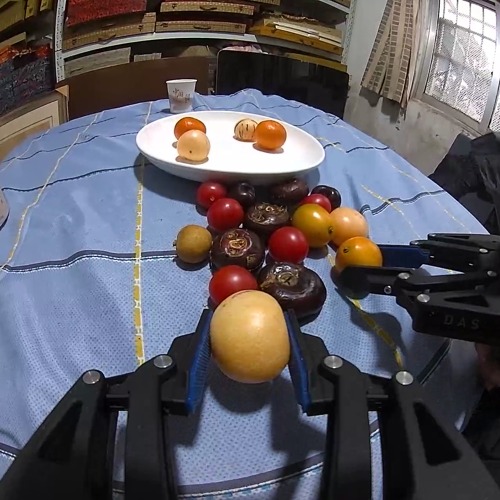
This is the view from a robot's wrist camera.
> Comparing closeness to the camera, which of these claims is a mistake: the paper cup is nearer or the tan fruit at (x=247, y=328) is nearer?
A: the paper cup is nearer
B: the tan fruit is nearer
A
> If depth keying removed only the more distant of the tan fruit at (x=247, y=328) and the paper cup, would the paper cup stay in the picture?
A: no
B: yes
A
> A scanner reads this picture one horizontal line at a time, beginning with the top line. Which of the paper cup or the tan fruit at (x=247, y=328) does it reach first?
A: the tan fruit
B: the paper cup
B
